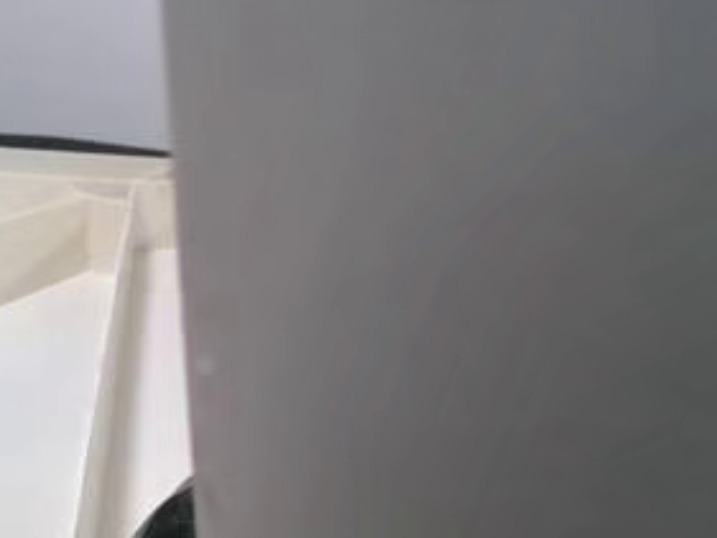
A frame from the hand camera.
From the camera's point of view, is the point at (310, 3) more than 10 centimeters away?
No
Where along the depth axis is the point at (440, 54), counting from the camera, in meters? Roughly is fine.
0.05
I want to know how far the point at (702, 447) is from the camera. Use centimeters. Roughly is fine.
5
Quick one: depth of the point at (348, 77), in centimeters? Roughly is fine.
5
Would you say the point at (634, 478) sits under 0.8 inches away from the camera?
No
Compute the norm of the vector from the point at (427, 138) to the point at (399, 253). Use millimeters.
5
